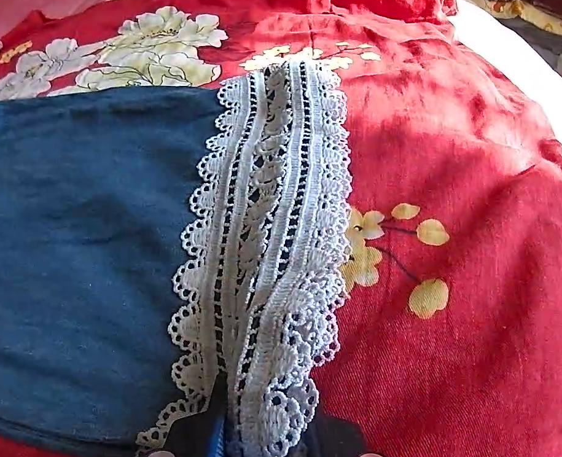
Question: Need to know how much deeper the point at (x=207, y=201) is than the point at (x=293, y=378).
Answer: 6.8 cm

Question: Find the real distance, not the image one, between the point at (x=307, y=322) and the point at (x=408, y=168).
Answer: 11.4 cm

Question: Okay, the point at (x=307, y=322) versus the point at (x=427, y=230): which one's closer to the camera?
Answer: The point at (x=307, y=322)

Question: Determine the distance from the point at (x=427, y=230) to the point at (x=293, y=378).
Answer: 9.6 cm

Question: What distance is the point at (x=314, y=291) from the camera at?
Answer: 11.2 cm

